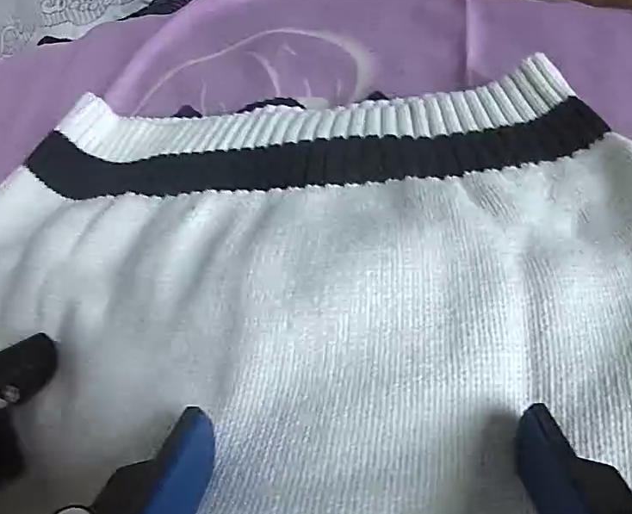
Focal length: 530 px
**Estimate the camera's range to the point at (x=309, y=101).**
~0.257 m

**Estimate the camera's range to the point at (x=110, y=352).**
~0.157 m

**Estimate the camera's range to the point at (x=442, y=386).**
~0.123 m

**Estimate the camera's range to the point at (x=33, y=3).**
~0.544 m

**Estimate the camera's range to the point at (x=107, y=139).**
~0.261 m

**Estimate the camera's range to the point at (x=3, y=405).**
~0.112 m

